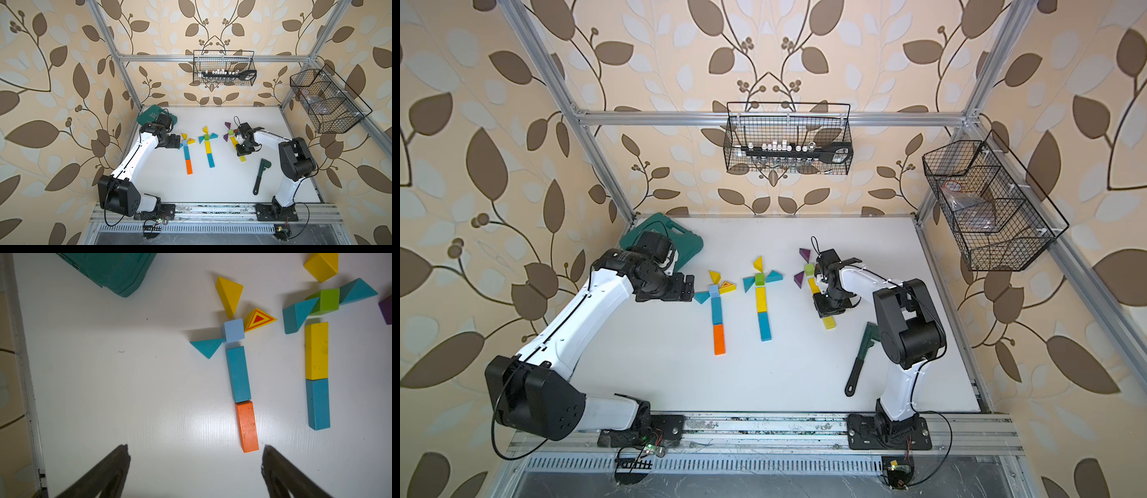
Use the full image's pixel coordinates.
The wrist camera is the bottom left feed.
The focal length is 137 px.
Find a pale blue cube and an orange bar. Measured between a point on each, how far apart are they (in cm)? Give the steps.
Pale blue cube: at (233, 329), depth ≈ 21.4 cm
Orange bar: at (246, 426), depth ≈ 25.0 cm
Difference in the image plane ≈ 15.8 cm
Depth difference = 25.0 - 21.4 = 3.6 cm
Distance = √(difference in the image plane² + depth difference²) = √(15.8² + 3.6²) = 16.2 cm
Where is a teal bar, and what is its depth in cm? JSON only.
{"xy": [238, 374], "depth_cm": 23.9}
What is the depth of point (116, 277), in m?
0.184
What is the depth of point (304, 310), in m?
0.213
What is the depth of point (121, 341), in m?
0.242
